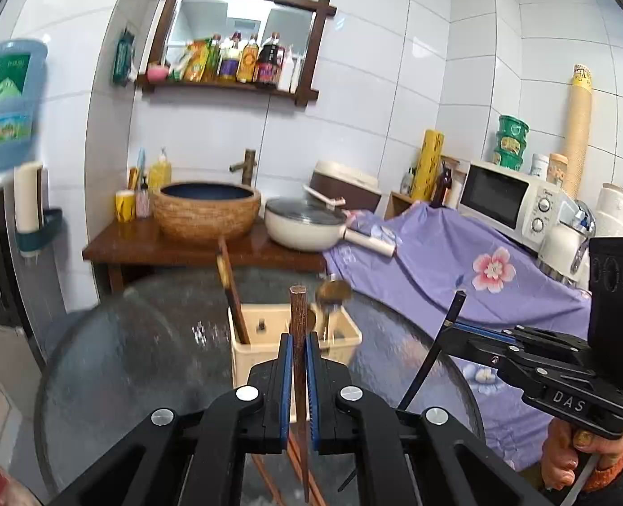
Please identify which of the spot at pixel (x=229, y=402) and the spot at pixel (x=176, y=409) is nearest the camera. spot at pixel (x=229, y=402)
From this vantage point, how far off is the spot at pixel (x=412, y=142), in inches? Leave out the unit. 51.3
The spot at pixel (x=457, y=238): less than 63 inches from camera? yes
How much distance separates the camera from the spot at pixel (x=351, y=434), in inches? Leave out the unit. 2.5
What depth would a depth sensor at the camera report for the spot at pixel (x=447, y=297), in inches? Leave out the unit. 32.0
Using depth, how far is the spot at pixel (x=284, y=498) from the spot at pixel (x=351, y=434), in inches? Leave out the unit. 11.0
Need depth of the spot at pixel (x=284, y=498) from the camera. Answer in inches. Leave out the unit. 8.7
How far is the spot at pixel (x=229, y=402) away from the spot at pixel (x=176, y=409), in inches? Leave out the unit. 12.9
